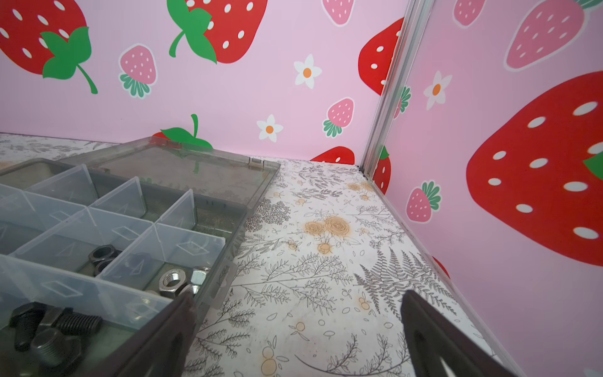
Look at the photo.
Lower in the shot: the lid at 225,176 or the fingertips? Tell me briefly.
The fingertips are lower in the shot.
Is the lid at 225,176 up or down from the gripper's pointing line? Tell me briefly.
It's down.
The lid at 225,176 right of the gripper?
Nope
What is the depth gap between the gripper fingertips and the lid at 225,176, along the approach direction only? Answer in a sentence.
Counting only the direction the gripper points, the lid at 225,176 is ahead of the jaw tips by 315 millimeters.
